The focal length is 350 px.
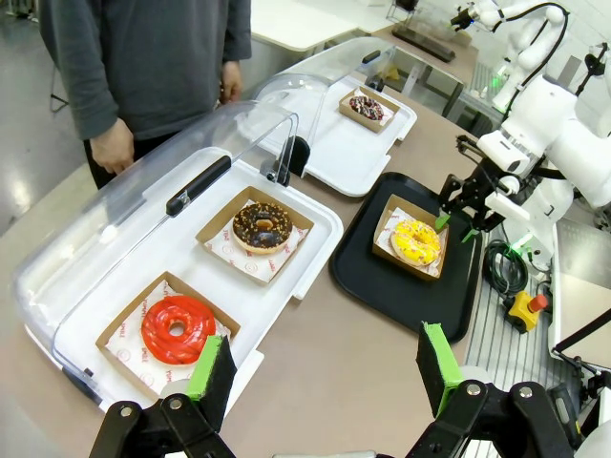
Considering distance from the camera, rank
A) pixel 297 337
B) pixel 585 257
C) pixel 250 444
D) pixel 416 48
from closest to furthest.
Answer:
pixel 250 444 < pixel 297 337 < pixel 585 257 < pixel 416 48

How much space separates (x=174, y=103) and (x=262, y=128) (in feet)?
1.04

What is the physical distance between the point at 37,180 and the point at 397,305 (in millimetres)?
1803

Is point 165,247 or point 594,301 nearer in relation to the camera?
point 165,247

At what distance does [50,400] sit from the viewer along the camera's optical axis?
31.7 centimetres

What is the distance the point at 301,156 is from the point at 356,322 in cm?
31.2

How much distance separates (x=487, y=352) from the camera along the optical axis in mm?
685

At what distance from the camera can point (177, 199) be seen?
0.30 meters

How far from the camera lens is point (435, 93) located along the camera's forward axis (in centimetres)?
208.3

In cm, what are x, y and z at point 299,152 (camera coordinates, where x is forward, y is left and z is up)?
(62.2, 1.1, 15.0)

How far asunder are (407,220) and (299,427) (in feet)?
1.36

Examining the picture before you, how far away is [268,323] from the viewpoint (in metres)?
0.45

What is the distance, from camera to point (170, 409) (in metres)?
0.10

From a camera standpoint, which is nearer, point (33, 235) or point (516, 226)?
point (516, 226)

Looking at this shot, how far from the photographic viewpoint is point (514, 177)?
0.47 metres

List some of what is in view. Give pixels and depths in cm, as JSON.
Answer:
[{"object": "tabletop", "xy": [353, 373], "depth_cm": 45.1}]

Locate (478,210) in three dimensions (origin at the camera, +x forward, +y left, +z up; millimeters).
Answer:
(546, -300, 41)

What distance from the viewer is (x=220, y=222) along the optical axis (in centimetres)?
52.9
